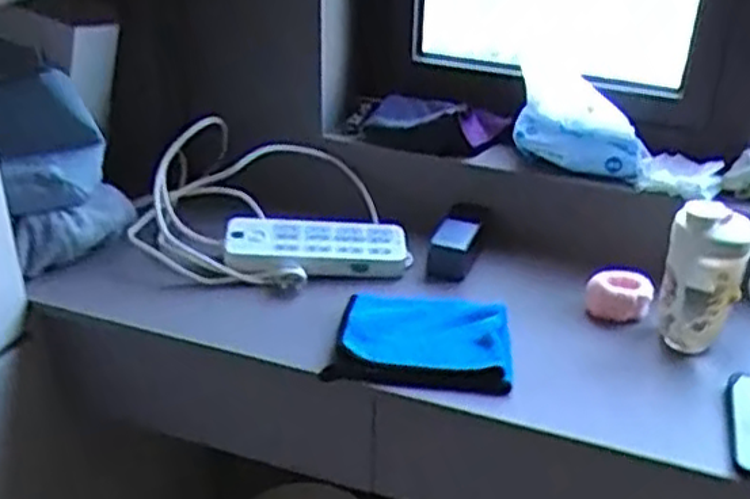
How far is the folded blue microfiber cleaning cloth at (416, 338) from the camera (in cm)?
92.7
